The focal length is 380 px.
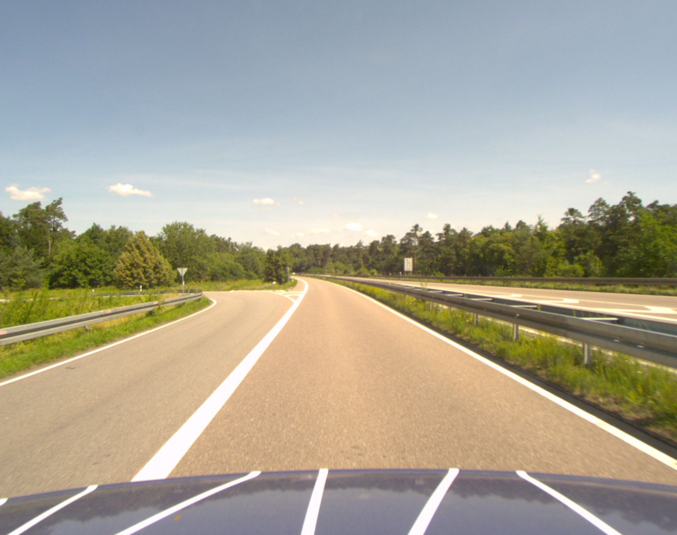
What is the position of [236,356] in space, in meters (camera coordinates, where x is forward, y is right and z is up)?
(7.89, -2.15, -1.85)

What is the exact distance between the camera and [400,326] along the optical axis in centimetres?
1155

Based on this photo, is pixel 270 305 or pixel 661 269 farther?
pixel 661 269

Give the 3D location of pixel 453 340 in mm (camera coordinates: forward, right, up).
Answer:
(8846, 2593, -1673)

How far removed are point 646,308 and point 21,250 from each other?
294 feet

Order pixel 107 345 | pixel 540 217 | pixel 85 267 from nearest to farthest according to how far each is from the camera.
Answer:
pixel 107 345 → pixel 540 217 → pixel 85 267

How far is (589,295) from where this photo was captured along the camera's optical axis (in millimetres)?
19223

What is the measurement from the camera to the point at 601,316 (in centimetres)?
1193

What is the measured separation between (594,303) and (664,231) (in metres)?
11.9

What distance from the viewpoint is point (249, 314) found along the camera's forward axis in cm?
1621

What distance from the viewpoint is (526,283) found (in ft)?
93.2

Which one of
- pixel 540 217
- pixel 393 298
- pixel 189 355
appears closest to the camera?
pixel 189 355

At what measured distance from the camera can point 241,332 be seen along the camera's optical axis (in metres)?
11.3

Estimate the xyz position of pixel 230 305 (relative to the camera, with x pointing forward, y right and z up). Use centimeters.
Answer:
(2213, -635, -222)

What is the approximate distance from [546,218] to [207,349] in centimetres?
3360

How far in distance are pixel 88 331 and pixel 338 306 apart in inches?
429

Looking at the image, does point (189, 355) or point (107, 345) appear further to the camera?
point (107, 345)

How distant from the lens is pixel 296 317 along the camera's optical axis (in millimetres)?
14540

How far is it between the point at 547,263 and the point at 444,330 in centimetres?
2718

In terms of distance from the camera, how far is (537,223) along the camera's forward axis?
34.4 m

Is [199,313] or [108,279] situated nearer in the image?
[199,313]

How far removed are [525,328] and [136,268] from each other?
56.9 meters

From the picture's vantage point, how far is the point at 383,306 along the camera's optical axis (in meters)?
17.9
